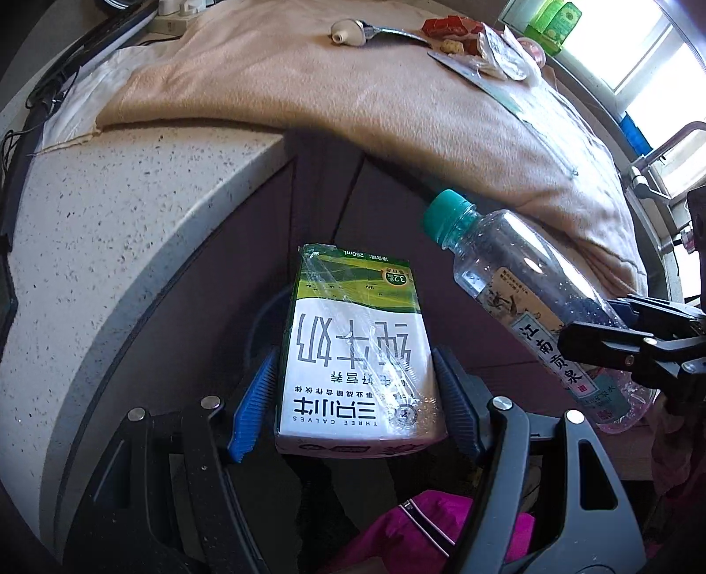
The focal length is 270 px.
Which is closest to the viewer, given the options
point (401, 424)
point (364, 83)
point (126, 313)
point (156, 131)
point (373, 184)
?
point (401, 424)

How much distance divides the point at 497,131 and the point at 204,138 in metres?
0.21

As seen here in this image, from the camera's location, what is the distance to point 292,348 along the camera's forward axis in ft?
0.31

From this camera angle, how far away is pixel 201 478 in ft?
0.13

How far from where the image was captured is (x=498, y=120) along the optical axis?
17.9 centimetres

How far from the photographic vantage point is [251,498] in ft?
1.92

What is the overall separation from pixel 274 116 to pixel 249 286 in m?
0.24

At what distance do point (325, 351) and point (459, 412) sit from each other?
0.169 ft

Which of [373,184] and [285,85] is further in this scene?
[373,184]

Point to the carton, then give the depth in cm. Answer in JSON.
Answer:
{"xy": [359, 353], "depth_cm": 9.8}

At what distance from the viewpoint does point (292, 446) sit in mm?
82

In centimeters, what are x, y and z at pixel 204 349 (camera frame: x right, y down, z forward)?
(-19.0, 8.8, 30.0)

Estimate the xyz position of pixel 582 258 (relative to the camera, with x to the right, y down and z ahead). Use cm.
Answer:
(21.4, -2.1, 18.7)

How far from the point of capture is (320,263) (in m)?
0.13

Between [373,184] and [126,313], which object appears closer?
[126,313]

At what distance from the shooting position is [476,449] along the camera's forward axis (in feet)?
0.19

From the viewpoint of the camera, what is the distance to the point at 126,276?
0.10 m

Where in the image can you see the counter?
[110, 247]

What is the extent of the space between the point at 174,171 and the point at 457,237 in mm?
162
